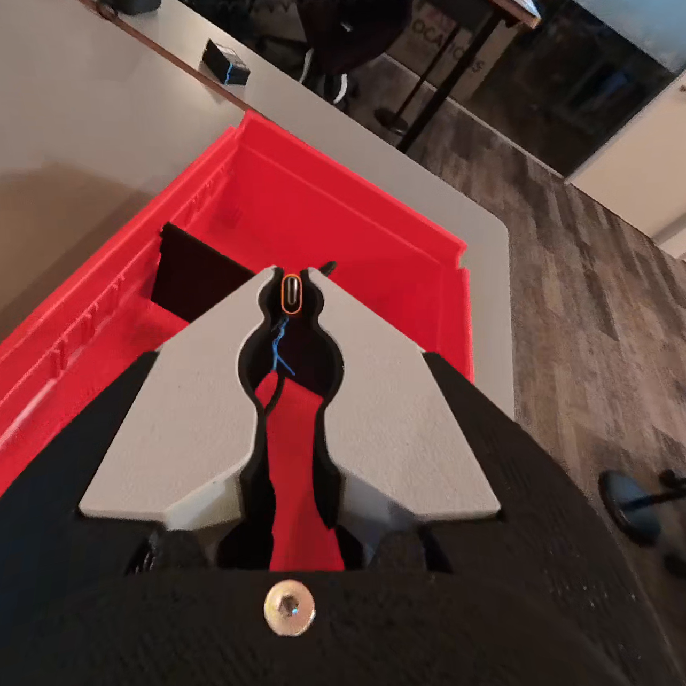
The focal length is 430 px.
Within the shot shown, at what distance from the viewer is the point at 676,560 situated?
1.672 metres

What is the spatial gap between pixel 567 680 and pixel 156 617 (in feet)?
0.145

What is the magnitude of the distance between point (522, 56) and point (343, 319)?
4105mm

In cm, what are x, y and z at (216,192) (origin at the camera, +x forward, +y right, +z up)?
(32.5, -10.4, 12.3)

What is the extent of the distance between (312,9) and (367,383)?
2.177 meters

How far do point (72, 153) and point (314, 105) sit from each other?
39.2 cm

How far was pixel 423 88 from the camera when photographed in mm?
3376

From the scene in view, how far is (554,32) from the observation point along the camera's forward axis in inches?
124.34

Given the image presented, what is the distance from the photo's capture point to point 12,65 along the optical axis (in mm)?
347

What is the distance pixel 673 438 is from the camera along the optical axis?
219.0cm

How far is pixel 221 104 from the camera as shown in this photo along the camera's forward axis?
49.1cm

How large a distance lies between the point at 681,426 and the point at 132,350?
2685 millimetres

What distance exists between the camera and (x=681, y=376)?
8.683ft

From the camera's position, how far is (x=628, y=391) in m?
2.235

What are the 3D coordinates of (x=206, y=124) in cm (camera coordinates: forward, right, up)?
(45.4, -16.0, 25.3)

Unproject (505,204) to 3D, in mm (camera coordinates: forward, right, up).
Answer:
(2824, 993, 918)

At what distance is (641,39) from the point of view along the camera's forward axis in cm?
309.5
